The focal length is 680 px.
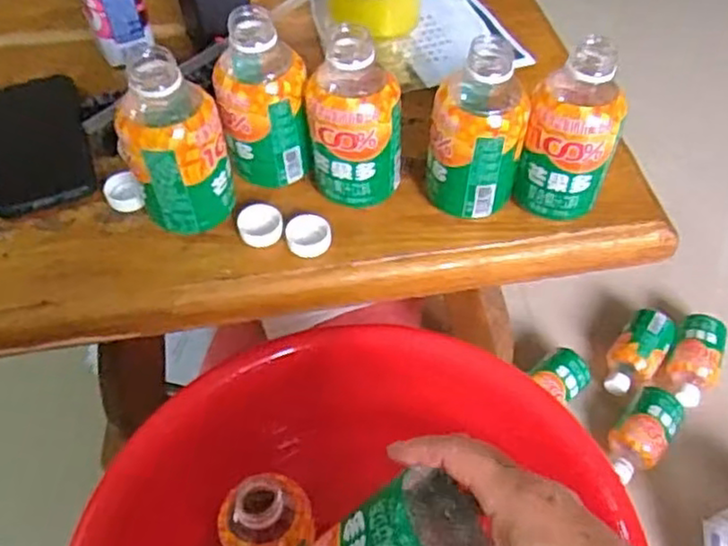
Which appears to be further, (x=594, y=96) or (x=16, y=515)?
(x=16, y=515)

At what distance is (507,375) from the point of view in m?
0.516

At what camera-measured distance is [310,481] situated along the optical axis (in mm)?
530

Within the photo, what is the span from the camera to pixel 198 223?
1.646ft

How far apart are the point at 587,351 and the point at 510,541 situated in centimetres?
72.2

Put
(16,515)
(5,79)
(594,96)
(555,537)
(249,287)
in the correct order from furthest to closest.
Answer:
1. (16,515)
2. (5,79)
3. (249,287)
4. (594,96)
5. (555,537)

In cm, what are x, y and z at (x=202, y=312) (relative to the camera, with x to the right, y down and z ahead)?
(-11.5, 2.8, 49.7)

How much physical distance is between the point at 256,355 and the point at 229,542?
0.439ft

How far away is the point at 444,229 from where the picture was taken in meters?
0.523

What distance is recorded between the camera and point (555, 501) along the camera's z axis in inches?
12.97

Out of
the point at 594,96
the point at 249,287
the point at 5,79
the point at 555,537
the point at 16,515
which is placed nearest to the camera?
the point at 555,537

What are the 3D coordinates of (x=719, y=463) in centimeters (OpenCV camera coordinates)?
(48.3, 25.8, 91.4)

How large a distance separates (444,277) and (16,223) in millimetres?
324

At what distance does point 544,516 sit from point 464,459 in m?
0.048

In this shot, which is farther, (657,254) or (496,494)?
(657,254)

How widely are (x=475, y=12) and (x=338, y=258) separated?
35.2 cm

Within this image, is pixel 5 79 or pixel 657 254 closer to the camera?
pixel 657 254

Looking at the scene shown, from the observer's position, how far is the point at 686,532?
87.5 centimetres

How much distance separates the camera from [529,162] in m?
0.491

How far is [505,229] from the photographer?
0.523m

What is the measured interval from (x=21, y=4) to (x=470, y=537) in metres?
0.701

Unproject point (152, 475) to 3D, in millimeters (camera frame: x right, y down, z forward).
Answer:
(-146, 140, 486)

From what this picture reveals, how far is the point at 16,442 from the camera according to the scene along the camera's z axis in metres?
0.913
